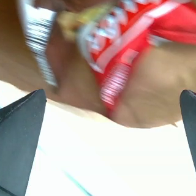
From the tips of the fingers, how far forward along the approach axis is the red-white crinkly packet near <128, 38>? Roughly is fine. 10 centimeters
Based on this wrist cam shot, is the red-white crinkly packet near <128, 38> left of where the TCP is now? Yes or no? no
